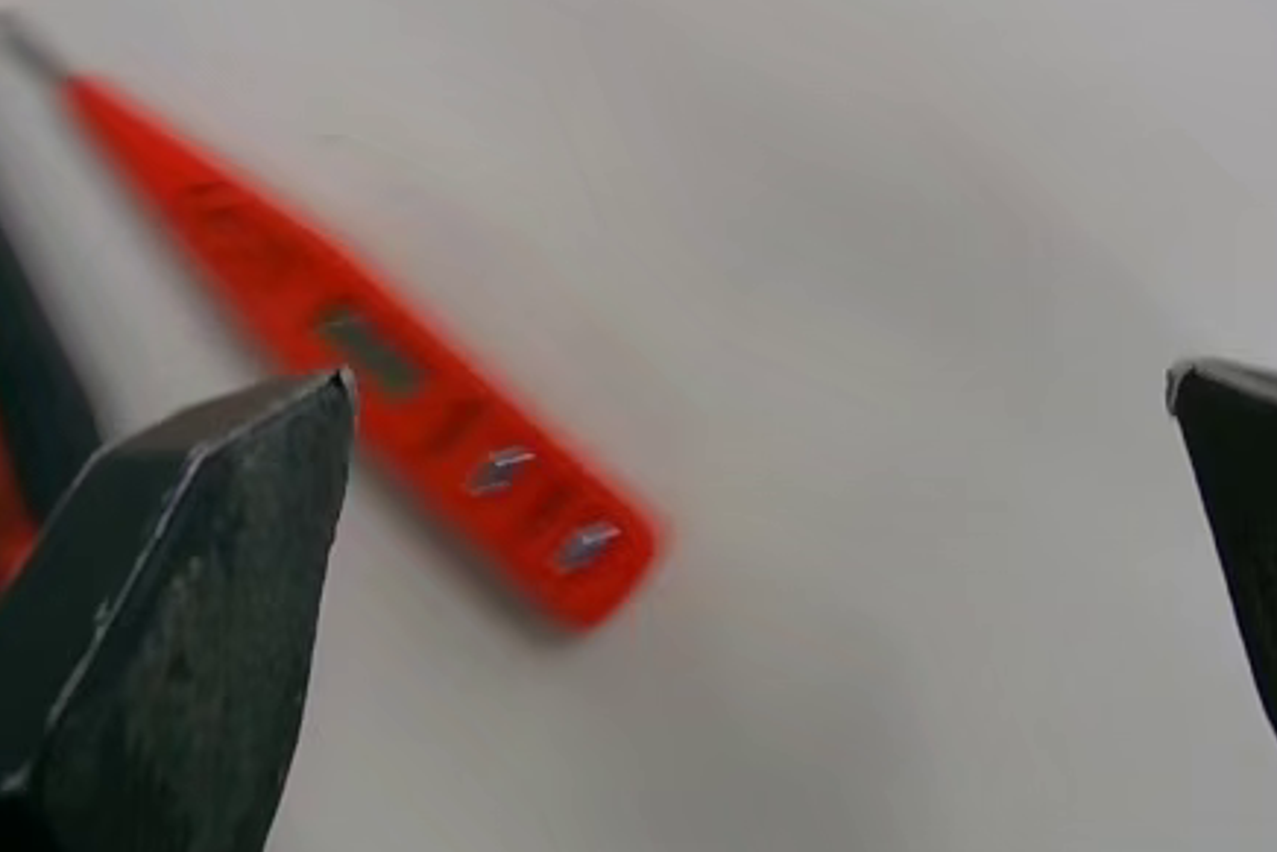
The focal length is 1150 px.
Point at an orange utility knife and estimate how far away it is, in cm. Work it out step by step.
Position in the image: (499, 478)
Edges: (270, 351), (355, 257)
Size in the image = √((355 − 270)² + (351 − 257)²) = 127 px
Physical size ≈ 1.8 cm
Depth = focal length × physical size ÷ size in the image = 1150 × 1.8 ÷ 127 = 16.3 cm
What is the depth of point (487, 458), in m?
0.159
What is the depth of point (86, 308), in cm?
16.4
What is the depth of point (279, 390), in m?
0.086
